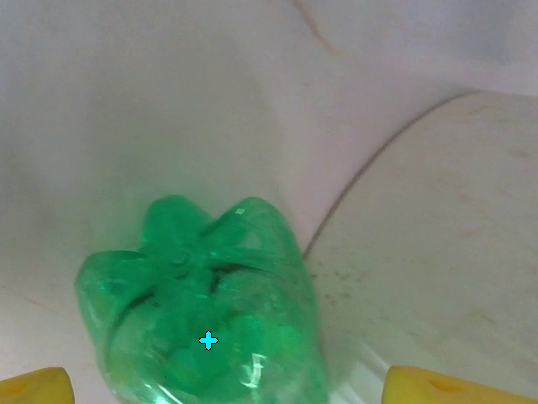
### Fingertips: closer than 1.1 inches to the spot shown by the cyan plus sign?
Yes.

